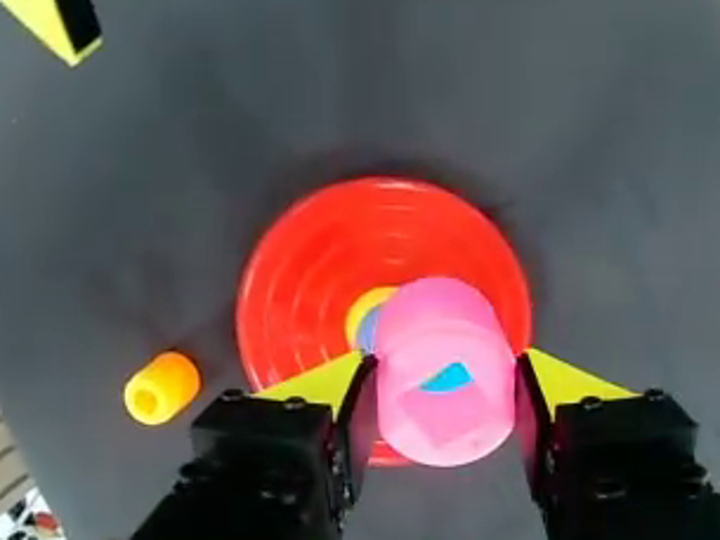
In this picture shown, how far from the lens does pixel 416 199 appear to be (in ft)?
0.908

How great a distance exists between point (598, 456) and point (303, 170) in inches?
10.00

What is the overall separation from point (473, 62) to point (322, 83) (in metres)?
0.100

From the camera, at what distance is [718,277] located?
31.7 cm

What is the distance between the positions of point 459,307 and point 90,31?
127 mm

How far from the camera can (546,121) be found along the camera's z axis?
11.92 inches

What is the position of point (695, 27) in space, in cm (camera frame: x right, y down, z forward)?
(27.3, -19.6, 30.8)

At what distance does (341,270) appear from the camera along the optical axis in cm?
27.5

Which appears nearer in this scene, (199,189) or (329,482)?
(329,482)

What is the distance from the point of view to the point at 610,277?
310mm

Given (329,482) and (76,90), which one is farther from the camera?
(76,90)

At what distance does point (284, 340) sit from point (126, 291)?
10.9cm

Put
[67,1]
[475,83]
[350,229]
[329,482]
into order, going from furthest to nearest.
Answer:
[475,83], [350,229], [67,1], [329,482]

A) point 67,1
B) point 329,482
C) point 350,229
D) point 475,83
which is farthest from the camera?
point 475,83

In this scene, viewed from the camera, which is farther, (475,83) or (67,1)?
(475,83)

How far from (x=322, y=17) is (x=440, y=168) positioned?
0.410ft

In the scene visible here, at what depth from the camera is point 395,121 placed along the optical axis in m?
0.297

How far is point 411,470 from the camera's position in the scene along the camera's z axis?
307 mm

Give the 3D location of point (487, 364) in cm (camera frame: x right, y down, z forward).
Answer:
(2.8, 2.2, 10.9)

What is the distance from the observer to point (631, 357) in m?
0.314

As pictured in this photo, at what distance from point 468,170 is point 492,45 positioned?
0.291 ft

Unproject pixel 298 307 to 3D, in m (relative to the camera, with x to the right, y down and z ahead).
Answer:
(-0.034, 0.021, 0.274)

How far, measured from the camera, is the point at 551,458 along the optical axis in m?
0.077
